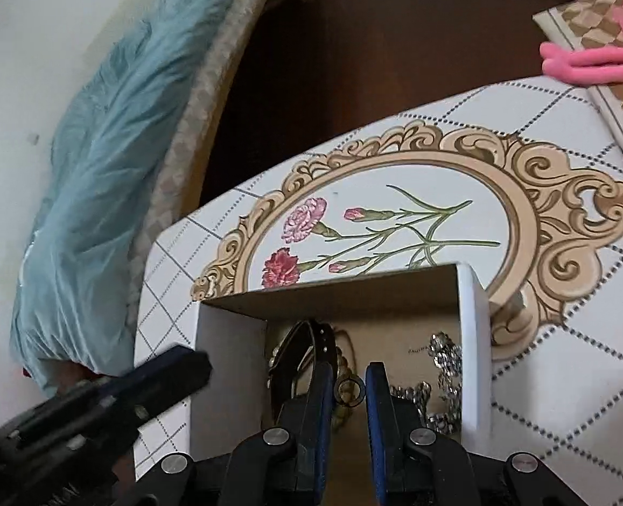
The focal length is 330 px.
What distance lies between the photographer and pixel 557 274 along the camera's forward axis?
154mm

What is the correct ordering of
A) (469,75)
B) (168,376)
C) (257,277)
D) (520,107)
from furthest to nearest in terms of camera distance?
1. (469,75)
2. (257,277)
3. (520,107)
4. (168,376)

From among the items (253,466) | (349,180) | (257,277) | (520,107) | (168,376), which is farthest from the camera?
(257,277)

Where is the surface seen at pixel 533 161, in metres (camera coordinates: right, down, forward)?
(0.147, -0.067, 0.184)

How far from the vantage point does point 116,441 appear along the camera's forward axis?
3.34 inches

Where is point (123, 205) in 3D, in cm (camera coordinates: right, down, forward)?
(-31.3, -8.4, 48.7)

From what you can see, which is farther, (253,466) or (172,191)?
(172,191)

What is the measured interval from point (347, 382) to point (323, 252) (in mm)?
103

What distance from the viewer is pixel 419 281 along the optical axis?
146 mm

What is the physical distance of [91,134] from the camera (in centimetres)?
132.9

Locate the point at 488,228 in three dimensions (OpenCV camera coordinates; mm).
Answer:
(111, -18, 190)

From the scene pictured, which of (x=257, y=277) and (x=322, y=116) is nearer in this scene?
(x=257, y=277)

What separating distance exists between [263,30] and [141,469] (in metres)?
2.309

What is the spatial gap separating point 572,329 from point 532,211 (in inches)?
3.07

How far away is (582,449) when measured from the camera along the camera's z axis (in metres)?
0.109

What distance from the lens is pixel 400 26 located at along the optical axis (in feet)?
3.437

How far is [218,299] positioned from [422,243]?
0.464 ft

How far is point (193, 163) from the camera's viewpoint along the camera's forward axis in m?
0.619

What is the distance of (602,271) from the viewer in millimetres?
136

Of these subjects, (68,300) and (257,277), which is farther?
(68,300)

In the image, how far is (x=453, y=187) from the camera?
21.4cm

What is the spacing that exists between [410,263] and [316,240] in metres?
0.085

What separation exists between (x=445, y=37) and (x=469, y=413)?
119.4cm
